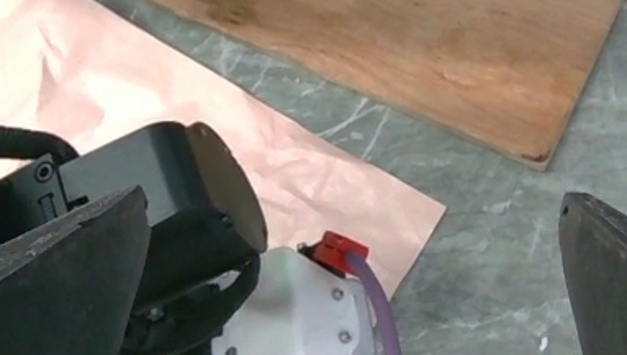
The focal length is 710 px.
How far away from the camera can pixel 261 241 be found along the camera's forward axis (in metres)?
0.275

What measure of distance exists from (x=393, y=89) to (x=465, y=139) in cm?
5.9

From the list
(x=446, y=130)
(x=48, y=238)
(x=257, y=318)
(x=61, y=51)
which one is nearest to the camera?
(x=48, y=238)

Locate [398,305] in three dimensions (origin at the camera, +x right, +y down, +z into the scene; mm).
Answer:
(53, 78, 441)

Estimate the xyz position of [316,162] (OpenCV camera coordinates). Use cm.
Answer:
(0.3, -1.1, 48.0)

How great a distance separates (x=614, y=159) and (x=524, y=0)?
0.122m

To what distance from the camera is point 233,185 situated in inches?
10.47

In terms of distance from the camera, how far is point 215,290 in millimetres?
307

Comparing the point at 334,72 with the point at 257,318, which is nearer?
the point at 257,318

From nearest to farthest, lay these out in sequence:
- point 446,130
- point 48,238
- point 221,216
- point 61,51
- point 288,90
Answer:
point 48,238
point 221,216
point 446,130
point 288,90
point 61,51

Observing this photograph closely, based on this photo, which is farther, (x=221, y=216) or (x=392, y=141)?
(x=392, y=141)

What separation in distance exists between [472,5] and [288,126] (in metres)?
0.151

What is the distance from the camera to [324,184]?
47.4 centimetres

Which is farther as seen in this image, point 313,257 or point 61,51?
point 61,51

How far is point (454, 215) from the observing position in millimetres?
447

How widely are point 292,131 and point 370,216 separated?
0.271 ft

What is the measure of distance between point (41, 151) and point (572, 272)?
0.207 meters

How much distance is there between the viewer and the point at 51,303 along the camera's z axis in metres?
0.111

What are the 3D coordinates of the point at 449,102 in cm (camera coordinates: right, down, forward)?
(8.9, -4.9, 45.7)

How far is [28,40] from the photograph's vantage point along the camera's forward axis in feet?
1.799

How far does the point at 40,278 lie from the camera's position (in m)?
0.108

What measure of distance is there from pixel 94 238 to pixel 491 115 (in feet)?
1.175

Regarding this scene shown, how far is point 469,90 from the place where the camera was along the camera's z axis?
0.456m
